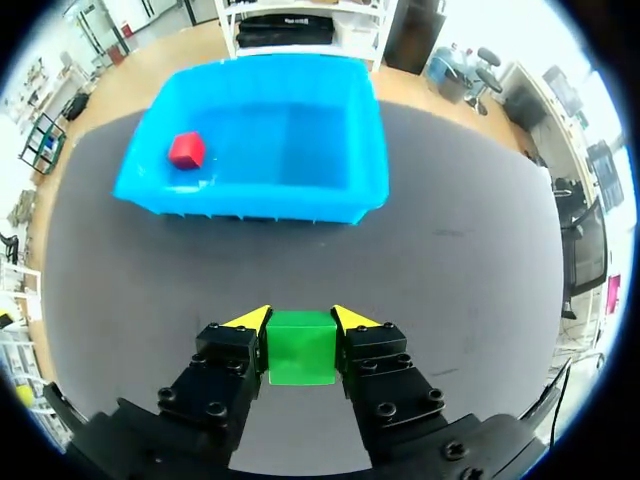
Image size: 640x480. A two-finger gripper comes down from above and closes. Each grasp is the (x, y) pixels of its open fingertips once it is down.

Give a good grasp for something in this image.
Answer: [[186, 185], [204, 129]]

